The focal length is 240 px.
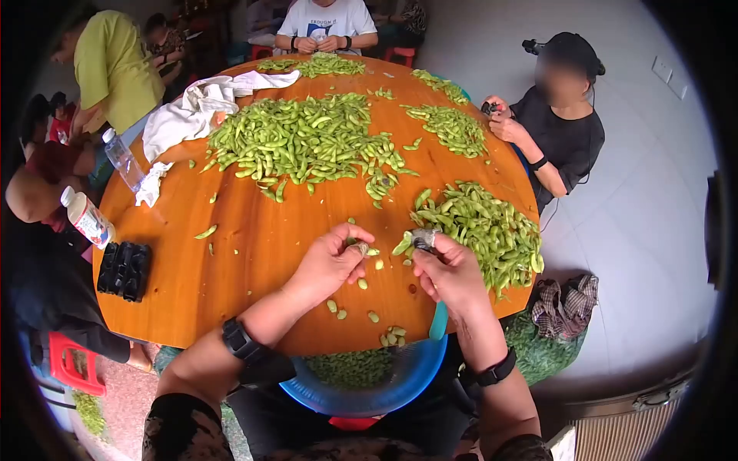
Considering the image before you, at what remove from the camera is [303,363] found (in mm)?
517

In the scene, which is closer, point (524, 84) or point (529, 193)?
point (529, 193)

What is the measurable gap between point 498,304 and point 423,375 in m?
0.247

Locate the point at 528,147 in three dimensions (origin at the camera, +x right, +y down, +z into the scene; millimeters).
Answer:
(516, -260, 582)

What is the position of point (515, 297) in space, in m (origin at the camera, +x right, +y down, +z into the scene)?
(0.278, 0.125, 0.359)

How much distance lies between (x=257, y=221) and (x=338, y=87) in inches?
20.79

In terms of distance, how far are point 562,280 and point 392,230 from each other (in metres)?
1.013

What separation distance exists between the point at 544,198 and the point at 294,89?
102.1 cm

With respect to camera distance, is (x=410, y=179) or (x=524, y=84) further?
(x=524, y=84)

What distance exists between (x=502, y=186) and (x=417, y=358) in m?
0.483

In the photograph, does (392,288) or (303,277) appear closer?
(303,277)

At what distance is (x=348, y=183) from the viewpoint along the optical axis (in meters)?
0.445

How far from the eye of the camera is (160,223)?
343mm

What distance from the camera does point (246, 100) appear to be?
57.6cm

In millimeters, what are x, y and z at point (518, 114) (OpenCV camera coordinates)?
(642, -484, 747)

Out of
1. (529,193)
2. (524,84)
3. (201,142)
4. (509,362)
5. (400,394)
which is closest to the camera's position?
(509,362)

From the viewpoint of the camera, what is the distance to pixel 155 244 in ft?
1.056

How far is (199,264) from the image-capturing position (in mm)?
318

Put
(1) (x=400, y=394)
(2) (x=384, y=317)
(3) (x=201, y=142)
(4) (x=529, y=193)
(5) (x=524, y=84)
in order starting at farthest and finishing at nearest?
1. (5) (x=524, y=84)
2. (4) (x=529, y=193)
3. (3) (x=201, y=142)
4. (1) (x=400, y=394)
5. (2) (x=384, y=317)

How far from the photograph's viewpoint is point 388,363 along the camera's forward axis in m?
0.553

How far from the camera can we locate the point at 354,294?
339 mm

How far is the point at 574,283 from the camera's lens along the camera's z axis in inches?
26.85

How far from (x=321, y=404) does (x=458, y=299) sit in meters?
0.371
